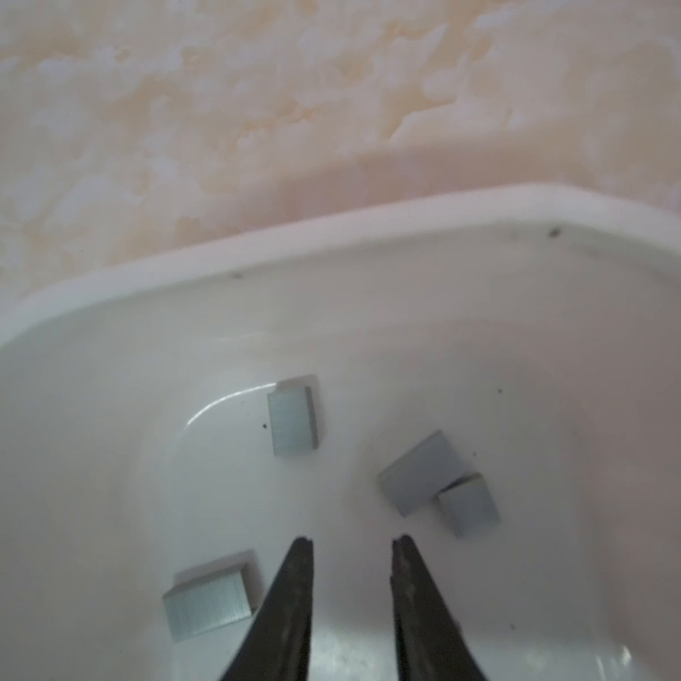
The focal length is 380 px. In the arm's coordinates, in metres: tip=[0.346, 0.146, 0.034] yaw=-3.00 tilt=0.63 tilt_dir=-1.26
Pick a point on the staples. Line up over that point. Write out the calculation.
Staples: pixel (293, 421)
Spot straight below the gripper: (354, 530)
Error right in the image ≈ -0.019 m
Error up in the image ≈ 0.030 m
Image right, in the arm's axes = (cos(yaw), sin(yaw)) = (cos(-3.00), sin(-3.00)) = (-0.990, -0.141)
Image up, in the arm's axes = (-sin(yaw), cos(yaw)) = (0.141, -0.990)
Move = error right · image right + error up · image up = -0.019 · (-0.990, -0.141) + 0.030 · (0.141, -0.990) = (0.023, -0.027) m
Target = tip + move = (0.346, 0.146) + (0.023, -0.027) = (0.369, 0.119) m
Length of the move = √(0.023² + (-0.027)²) = 0.035 m
Lined up to begin with (within 0.02 m)? 0.035 ≥ 0.02, so no
